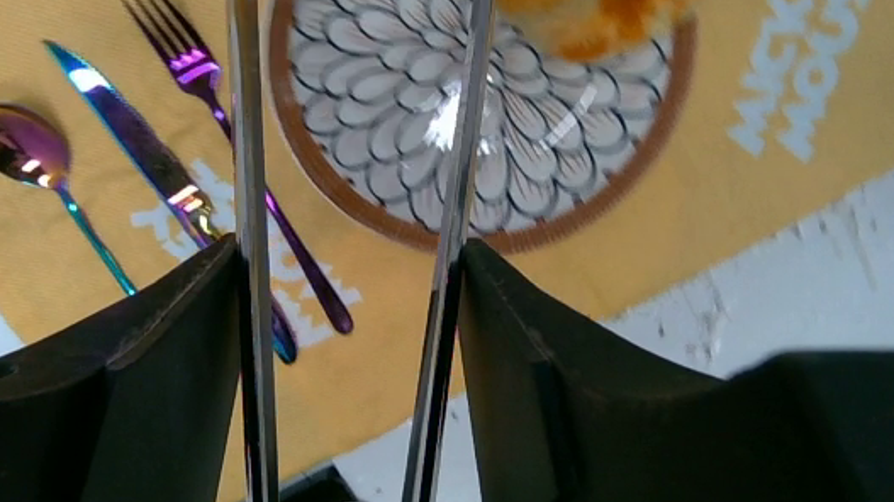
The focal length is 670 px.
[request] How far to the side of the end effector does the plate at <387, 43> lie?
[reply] 8mm right
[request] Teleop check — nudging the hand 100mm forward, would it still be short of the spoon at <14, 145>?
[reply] yes
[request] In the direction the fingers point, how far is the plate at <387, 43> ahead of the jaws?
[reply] 181mm
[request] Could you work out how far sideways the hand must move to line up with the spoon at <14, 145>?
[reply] 173mm left
